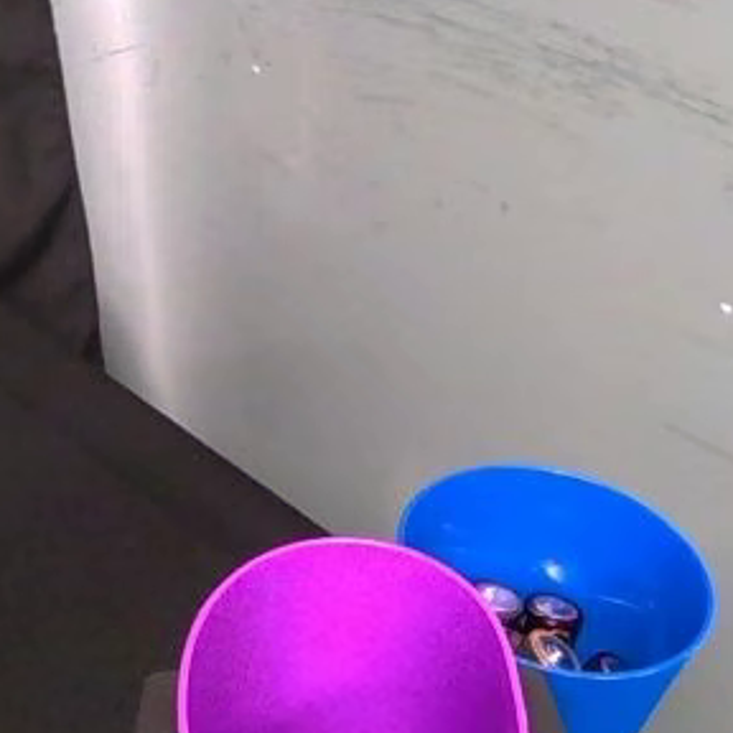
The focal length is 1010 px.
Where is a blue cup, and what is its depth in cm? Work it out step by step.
Location: (530, 530)
Opposite edges: (486, 466), (664, 696)
Span in pixels = sqrt((664 - 486)^2 + (696 - 466)^2) = 291 px
Real span: about 6.3 cm
Distance = focal length * real span / span in pixels = 1010 * 6.3 / 291 = 21.9 cm
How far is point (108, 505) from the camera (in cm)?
47.5
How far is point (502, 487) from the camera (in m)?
0.232
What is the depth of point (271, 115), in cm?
80.2
